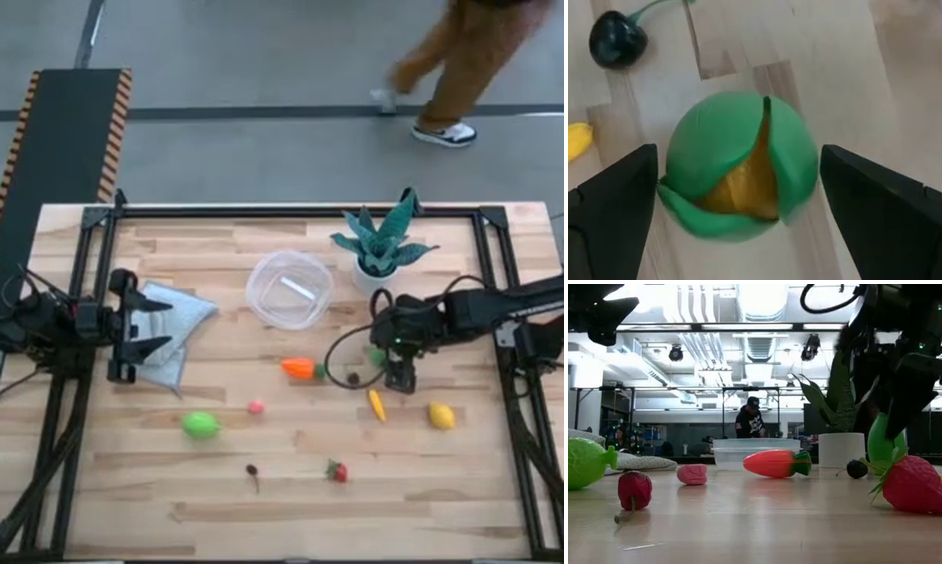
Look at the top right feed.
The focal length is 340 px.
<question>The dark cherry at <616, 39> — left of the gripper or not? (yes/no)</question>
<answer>yes</answer>
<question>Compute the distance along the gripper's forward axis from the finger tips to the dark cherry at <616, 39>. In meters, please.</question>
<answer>Around 0.046 meters to go.</answer>
